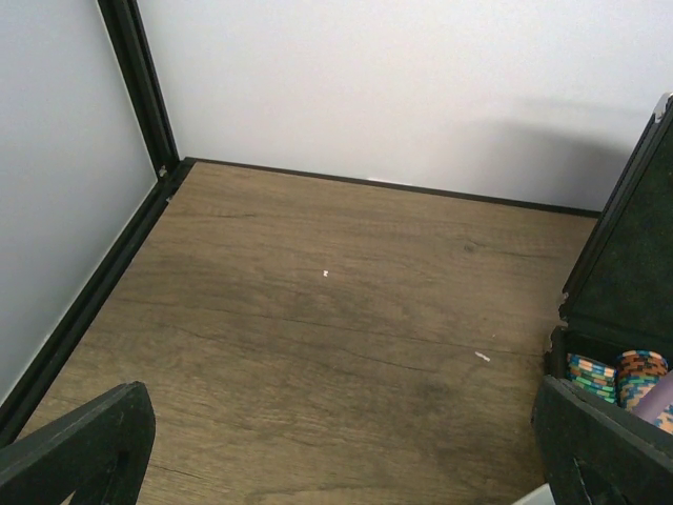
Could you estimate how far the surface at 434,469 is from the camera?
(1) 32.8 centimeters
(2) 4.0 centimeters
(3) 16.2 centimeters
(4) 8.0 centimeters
(1)
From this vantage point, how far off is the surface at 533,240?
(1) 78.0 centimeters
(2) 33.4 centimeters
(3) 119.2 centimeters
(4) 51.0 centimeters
(4)
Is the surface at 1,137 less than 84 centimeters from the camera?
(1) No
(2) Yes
(2)
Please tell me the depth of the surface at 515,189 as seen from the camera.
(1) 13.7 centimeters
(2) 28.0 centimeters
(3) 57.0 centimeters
(3)
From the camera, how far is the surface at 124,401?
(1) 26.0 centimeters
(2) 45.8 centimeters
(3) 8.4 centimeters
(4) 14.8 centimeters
(3)
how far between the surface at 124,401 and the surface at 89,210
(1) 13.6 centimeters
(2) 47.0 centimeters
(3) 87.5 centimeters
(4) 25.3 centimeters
(2)
